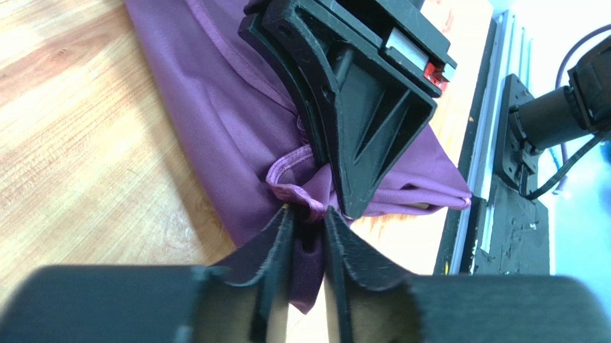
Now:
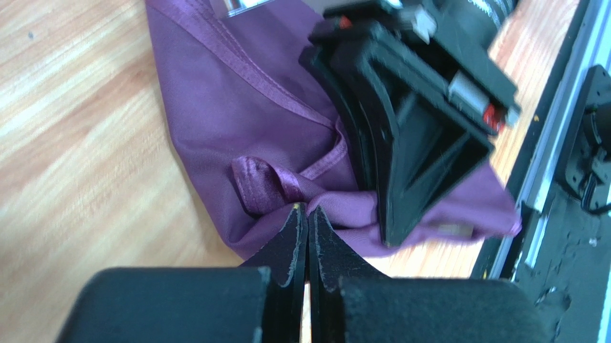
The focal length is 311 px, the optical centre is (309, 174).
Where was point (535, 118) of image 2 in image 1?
[470, 119]
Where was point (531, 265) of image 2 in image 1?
[486, 251]
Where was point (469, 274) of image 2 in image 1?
[435, 263]
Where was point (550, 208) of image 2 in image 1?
[494, 198]
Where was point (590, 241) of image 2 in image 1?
[530, 225]
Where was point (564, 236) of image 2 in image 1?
[510, 223]
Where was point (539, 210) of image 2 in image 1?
[486, 199]
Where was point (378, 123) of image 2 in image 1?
moved
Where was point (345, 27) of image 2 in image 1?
out of view
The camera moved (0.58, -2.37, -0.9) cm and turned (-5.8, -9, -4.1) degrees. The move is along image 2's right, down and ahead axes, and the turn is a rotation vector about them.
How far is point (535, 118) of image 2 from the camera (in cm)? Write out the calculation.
In image 1: (470, 119)
Lens distortion: small
With the camera's turn undone = (470, 119) rotated by (5.8, 9, 4.1) degrees = (548, 93)
Disparity in y = 93 - 118 = -25 px
Pixels from centre = 93 - 174 = -81 px
Depth = (focal length * move down - pixels from centre * move ahead) / disparity = (311 * (-2.37) - (-81) * (-0.9)) / (-25) = (-737.07 - 72.9) / (-25) = -809.97 / (-25) = 32.4 cm
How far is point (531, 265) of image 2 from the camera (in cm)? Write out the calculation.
In image 1: (486, 251)
Lens distortion: small
With the camera's turn undone = (486, 251) rotated by (5.8, 9, 4.1) degrees = (547, 240)
Disparity in y = 240 - 265 = -25 px
Pixels from centre = 240 - 174 = 66 px
Depth = (focal length * move down - pixels from centre * move ahead) / disparity = (311 * (-2.37) - 66 * (-0.9)) / (-25) = (-737.07 - (-59.4)) / (-25) = -677.67 / (-25) = 27.1 cm
